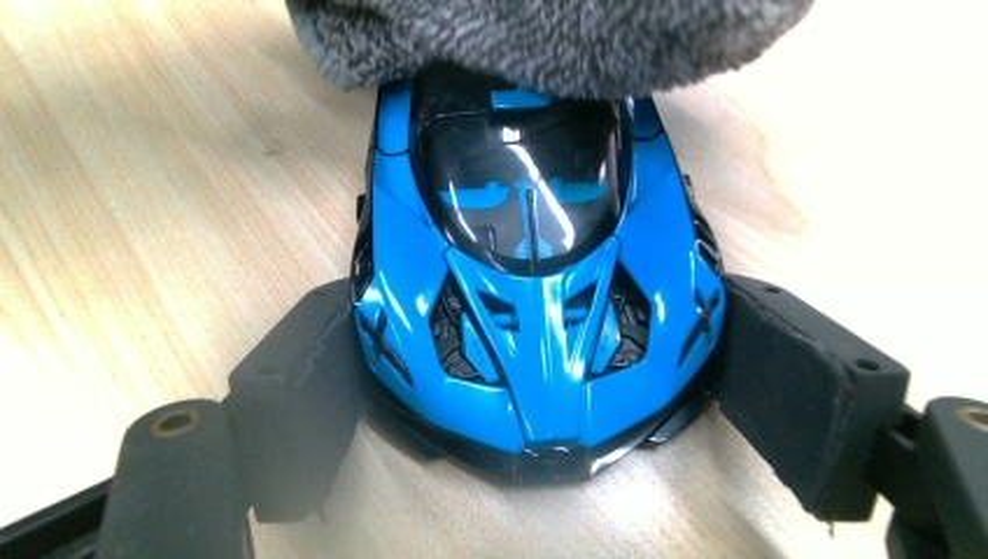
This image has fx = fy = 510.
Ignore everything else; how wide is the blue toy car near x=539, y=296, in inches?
2.3 in.
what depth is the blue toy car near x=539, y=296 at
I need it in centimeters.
7.6 cm.
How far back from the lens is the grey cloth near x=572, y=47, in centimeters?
8.9 cm.
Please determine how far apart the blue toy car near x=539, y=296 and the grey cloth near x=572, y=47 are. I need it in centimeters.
4.6 cm.
